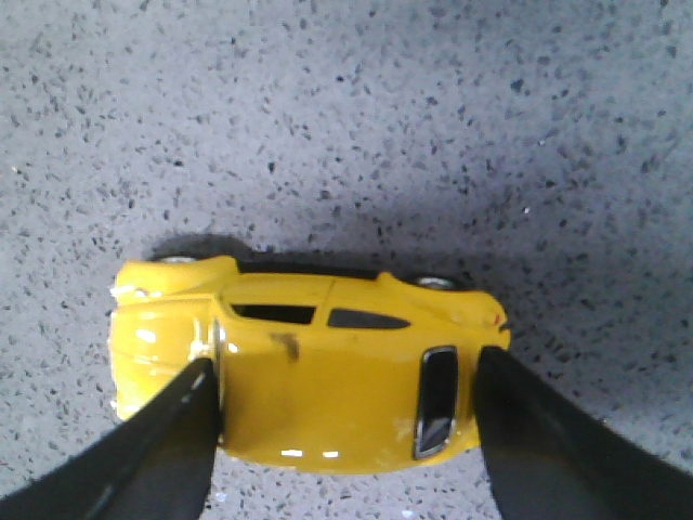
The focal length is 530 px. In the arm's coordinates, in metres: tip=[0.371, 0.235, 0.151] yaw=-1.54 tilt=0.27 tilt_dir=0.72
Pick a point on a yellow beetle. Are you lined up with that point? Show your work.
Yellow beetle: pixel (344, 373)
Spot straight below the gripper: (357, 393)
Offset right in the image ≈ -0.001 m
Offset up in the image ≈ 0.007 m
Image right, in the arm's axes = (cos(yaw), sin(yaw)) = (cos(-1.54), sin(-1.54)) = (0.031, -1.000)
Image up, in the arm's axes = (-sin(yaw), cos(yaw)) = (1.000, 0.031)
Move = offset right × image right + offset up × image up = -0.001 × (0.031, -1.000) + 0.007 × (1.000, 0.031) = (0.007, 0.001) m
New position = tip + move = (0.371, 0.235) + (0.007, 0.001) = (0.378, 0.236) m
Distance to move = √(0.007² + 0.001²) = 0.007 m
Lined up (within 0.02 m)? 0.007 < 0.02, so yes
